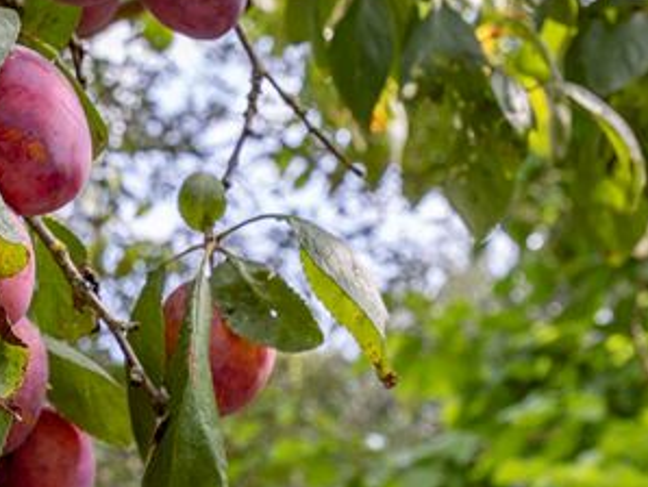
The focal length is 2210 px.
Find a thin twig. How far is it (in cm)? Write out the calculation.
Pixel: (101, 311)
Endpoints: (35, 218), (164, 409)
Span in pixels = sqrt((164 - 35)^2 + (409 - 218)^2) = 230 px
Physical span ≈ 6.6 cm
Depth = focal length * physical span / span in pixels = 2210 * 6.6 / 230 = 63.4 cm
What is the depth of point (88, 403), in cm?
68.7
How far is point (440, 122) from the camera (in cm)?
92.1
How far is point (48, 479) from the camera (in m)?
0.667
